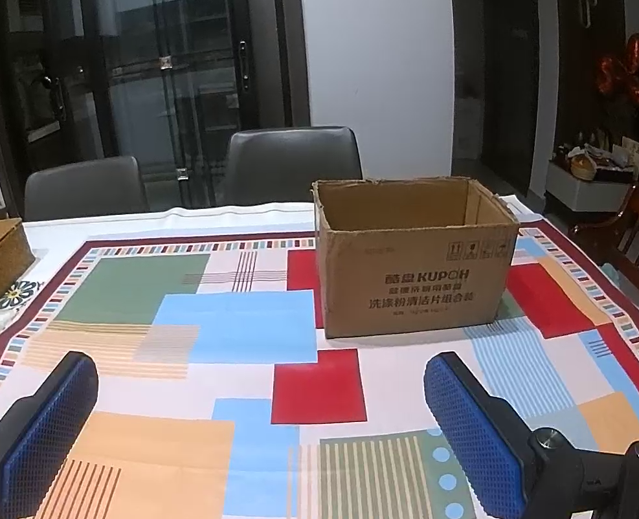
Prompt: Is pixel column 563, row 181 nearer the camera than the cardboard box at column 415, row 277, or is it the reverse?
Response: The cardboard box at column 415, row 277 is closest.

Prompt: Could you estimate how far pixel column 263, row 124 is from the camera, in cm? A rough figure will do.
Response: I'd say 158 centimetres.

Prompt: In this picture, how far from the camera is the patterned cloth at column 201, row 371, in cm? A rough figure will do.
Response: It's 43 centimetres away.

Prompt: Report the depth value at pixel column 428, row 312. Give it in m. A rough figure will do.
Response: About 0.47 metres from the camera.

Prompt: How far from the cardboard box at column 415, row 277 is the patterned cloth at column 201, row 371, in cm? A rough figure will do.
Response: 26 centimetres

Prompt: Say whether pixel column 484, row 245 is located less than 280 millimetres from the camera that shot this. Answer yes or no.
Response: no

